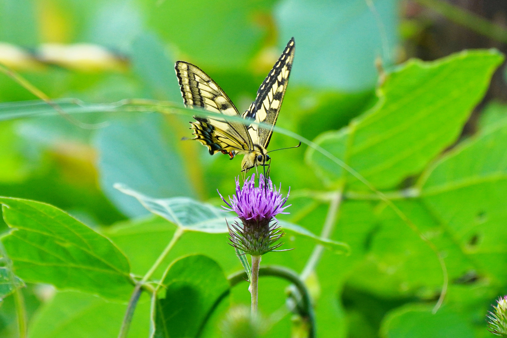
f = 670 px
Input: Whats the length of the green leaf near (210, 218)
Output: 8.2cm
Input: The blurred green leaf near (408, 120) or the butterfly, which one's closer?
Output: The butterfly
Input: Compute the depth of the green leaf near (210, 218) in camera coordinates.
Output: 23.6cm
